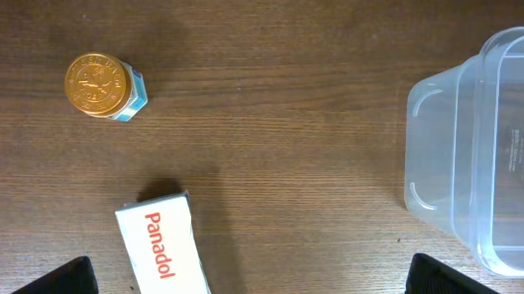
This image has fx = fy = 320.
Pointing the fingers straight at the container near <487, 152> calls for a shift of 0.123 metres to the right and 0.002 metres up.
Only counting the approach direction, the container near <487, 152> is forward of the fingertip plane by 0.082 metres.
